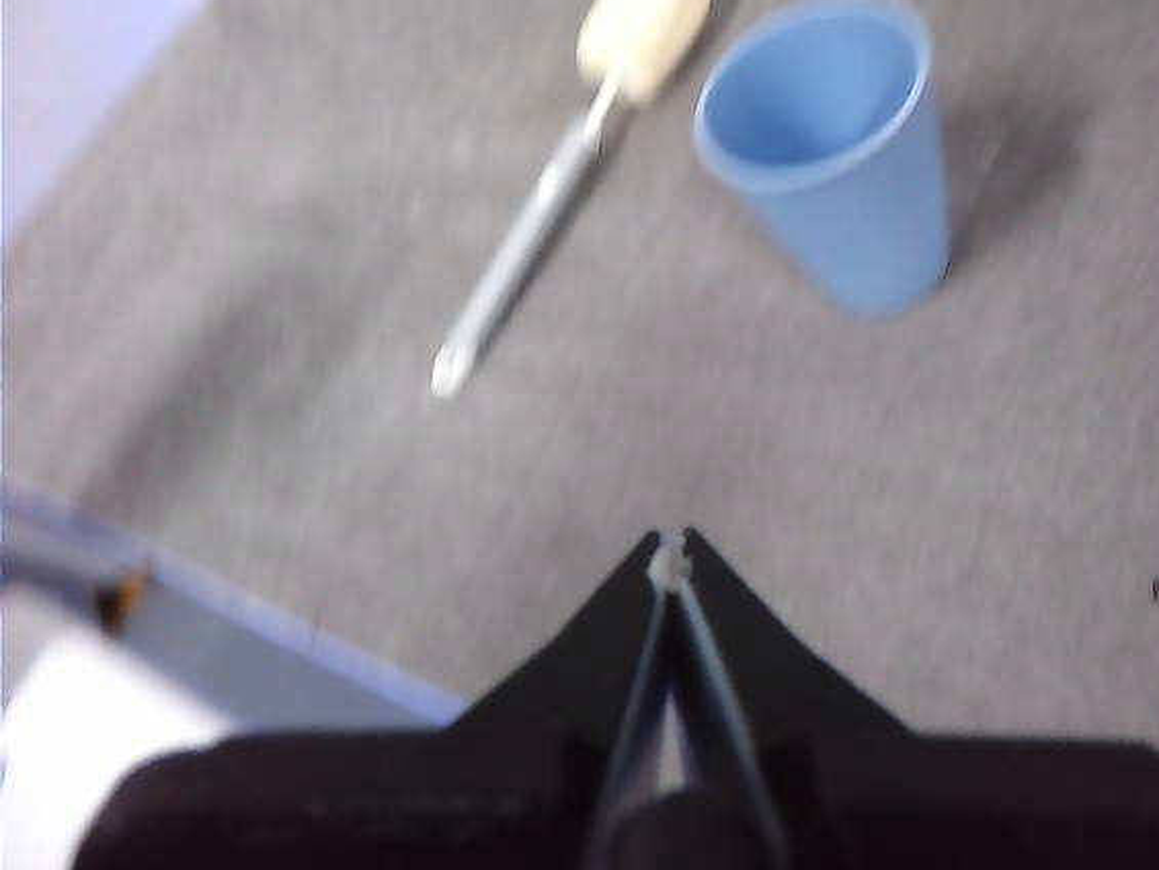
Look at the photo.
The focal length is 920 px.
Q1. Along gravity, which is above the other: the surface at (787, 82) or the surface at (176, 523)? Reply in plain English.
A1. Of the surface at (787, 82) and the surface at (176, 523), the surface at (787, 82) is higher.

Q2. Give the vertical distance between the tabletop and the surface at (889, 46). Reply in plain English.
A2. Relative to the tabletop, the height of the surface at (889, 46) is 9.4 cm.

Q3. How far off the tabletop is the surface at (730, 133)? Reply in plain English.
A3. Measured up from the tabletop, the surface at (730, 133) is at 9.6 cm.

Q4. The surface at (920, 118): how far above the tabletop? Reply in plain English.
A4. The surface at (920, 118) is 9.9 cm above the tabletop.

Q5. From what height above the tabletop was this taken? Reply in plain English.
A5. The lens's height over the tabletop is 32.5 cm.

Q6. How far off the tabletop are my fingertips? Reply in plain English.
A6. To bring its tips level with the tabletop, the hand must descend 20.9 cm.

